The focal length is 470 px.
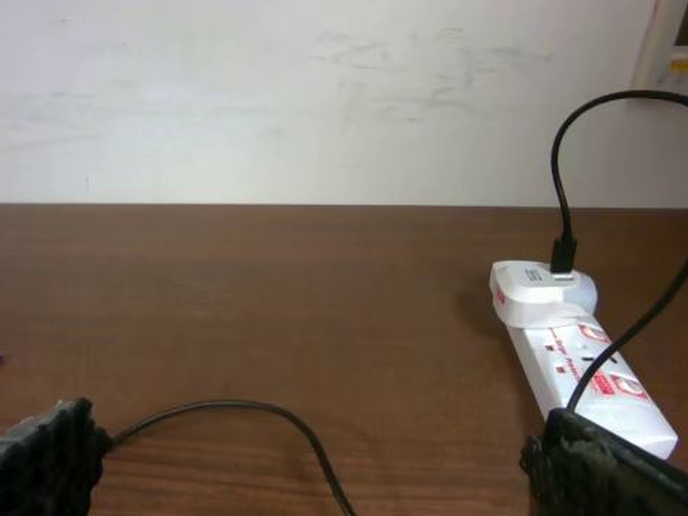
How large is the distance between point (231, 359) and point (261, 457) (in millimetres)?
96

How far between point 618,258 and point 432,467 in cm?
34.7

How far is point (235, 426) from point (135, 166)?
0.43 metres

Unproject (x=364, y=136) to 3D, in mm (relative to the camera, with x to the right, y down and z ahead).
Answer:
(25, -151, 580)

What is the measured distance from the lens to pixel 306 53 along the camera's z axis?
533 mm

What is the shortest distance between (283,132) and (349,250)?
18.1 centimetres

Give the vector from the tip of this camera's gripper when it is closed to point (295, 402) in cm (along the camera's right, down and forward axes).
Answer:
(-2.9, 6.6, 22.8)

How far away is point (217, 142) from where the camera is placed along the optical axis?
0.59 metres

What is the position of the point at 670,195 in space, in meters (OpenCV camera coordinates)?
(0.416, -0.080, 0.611)

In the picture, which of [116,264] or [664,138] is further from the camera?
[664,138]

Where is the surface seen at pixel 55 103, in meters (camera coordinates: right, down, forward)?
(-0.365, -0.195, 0.564)

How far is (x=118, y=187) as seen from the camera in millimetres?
619

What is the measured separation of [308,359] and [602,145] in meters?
0.46

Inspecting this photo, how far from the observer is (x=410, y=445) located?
294 mm

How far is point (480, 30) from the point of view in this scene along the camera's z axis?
519 mm

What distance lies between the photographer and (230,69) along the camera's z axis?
542mm

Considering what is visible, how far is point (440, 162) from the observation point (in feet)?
1.95

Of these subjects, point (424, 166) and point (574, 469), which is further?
point (424, 166)

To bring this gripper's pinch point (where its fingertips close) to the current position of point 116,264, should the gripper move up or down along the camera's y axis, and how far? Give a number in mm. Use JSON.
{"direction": "up", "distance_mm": 28}

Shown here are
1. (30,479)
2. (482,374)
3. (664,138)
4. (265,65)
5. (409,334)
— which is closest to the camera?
(30,479)

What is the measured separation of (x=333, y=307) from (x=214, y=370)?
12.1 cm

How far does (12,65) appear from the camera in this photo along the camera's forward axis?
542 millimetres

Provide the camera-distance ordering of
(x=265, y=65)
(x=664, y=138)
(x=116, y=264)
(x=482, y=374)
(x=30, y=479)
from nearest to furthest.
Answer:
(x=30, y=479) < (x=482, y=374) < (x=116, y=264) < (x=265, y=65) < (x=664, y=138)

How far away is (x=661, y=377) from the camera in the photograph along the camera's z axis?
349 mm

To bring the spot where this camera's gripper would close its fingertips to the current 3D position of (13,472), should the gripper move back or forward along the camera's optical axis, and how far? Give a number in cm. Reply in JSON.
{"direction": "back", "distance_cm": 2.7}

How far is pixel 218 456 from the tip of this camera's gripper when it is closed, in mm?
221

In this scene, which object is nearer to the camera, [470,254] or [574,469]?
[574,469]
